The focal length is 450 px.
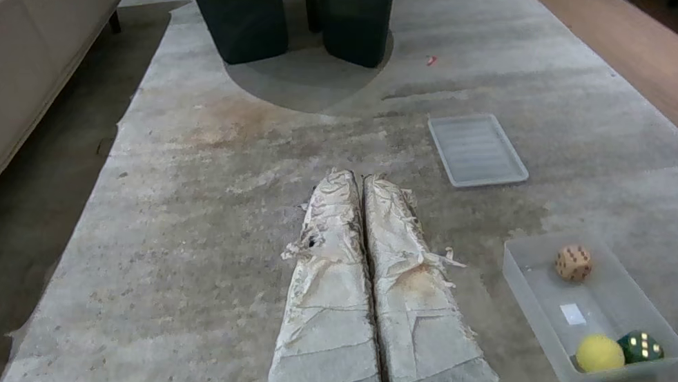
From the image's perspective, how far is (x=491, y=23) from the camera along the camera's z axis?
1.709 meters

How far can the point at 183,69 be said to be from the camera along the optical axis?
1595mm

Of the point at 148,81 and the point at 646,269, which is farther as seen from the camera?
the point at 148,81

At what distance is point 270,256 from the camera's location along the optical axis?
0.939 m

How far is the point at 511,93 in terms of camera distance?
4.408 feet

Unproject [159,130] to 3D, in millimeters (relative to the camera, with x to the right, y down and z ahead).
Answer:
(-540, -180, 1318)

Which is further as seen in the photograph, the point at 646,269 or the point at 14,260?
the point at 14,260

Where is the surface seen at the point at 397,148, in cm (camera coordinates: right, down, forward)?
(15.1, -11.2, 118.5)

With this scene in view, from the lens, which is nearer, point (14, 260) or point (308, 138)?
point (14, 260)

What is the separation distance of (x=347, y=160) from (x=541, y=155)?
0.484m

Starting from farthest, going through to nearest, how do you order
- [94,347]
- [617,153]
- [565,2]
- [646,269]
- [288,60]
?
1. [565,2]
2. [288,60]
3. [617,153]
4. [646,269]
5. [94,347]

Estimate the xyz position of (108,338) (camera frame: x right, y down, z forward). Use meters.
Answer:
(-0.443, 0.283, 0.814)

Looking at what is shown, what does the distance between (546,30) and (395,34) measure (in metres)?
0.538

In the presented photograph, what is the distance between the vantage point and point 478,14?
176.9 cm

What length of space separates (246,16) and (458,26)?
782 mm

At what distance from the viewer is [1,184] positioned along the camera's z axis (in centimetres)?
117.0

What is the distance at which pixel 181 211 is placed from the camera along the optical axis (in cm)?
105.5

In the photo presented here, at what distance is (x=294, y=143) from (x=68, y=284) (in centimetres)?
64.7

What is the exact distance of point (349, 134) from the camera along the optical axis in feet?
4.068

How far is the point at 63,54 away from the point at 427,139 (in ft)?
3.548

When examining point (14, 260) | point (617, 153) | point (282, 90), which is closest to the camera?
point (14, 260)

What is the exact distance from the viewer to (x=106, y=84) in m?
1.554

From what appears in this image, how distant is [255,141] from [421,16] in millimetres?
943
